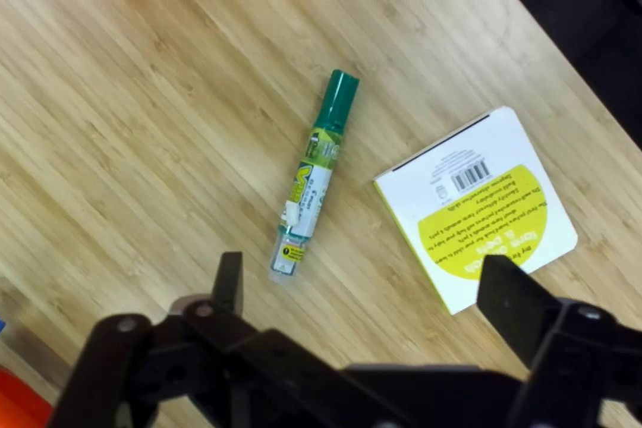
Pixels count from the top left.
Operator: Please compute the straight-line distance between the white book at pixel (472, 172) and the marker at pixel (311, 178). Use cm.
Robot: approx 10cm
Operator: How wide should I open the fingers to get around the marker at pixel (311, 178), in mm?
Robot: 20mm
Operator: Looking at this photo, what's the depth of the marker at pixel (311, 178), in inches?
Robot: That's 10in.
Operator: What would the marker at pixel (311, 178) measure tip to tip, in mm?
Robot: 127mm, roughly.
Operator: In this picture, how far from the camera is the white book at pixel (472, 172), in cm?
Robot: The camera is 27cm from the white book at pixel (472, 172).
